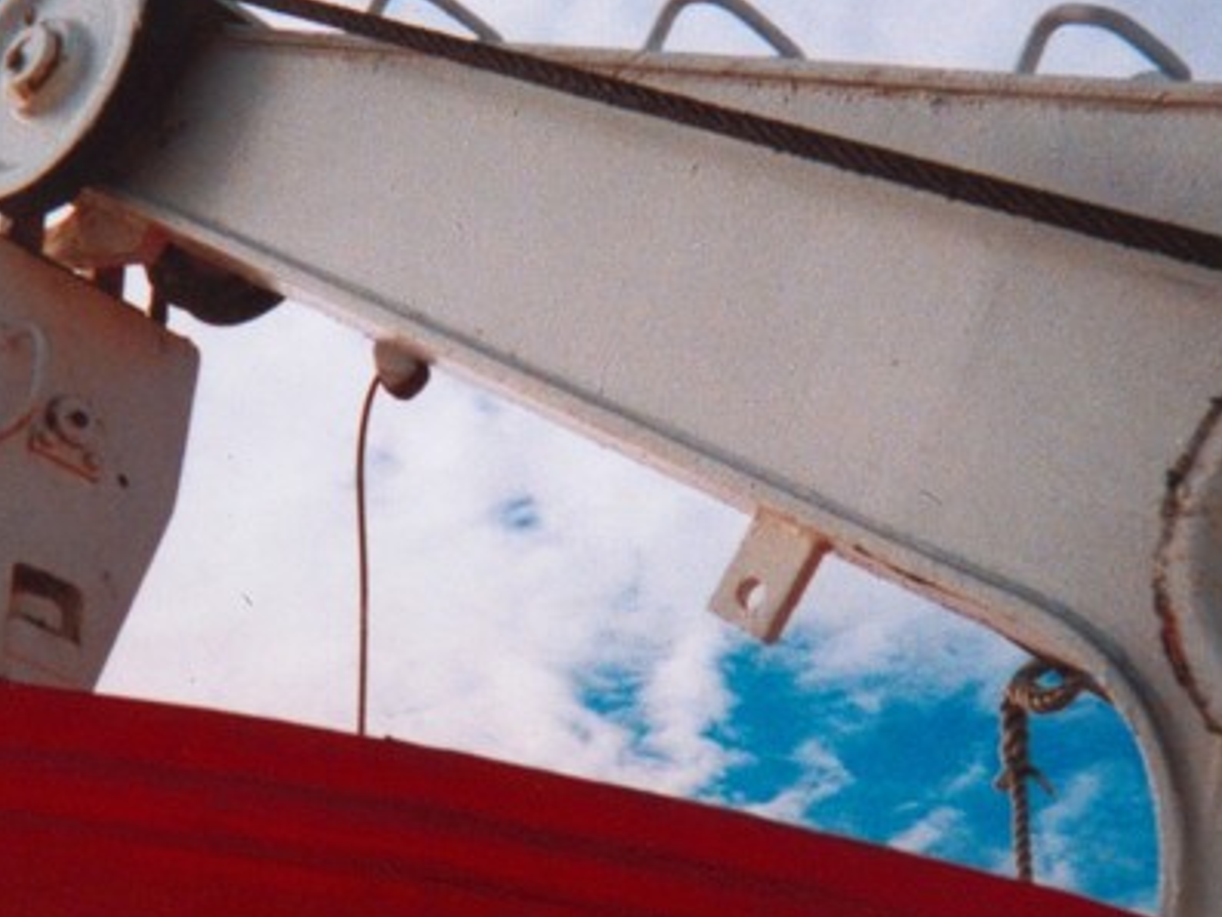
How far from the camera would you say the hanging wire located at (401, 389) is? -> About 6.7 ft.
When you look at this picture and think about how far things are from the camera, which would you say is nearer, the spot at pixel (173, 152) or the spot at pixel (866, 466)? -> The spot at pixel (866, 466).
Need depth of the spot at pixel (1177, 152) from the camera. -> About 5.0 ft.
